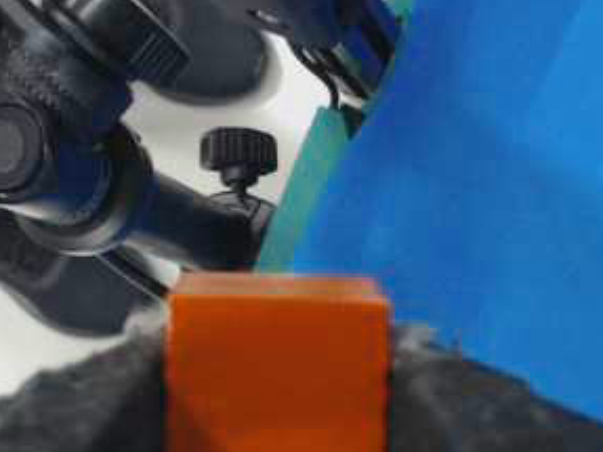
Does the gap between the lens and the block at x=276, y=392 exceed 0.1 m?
yes
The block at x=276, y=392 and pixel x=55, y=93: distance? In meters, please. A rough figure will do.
about 0.19 m
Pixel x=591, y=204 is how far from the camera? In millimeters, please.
about 433 mm
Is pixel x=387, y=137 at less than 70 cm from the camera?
yes
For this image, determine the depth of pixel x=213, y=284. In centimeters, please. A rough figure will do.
about 15 cm
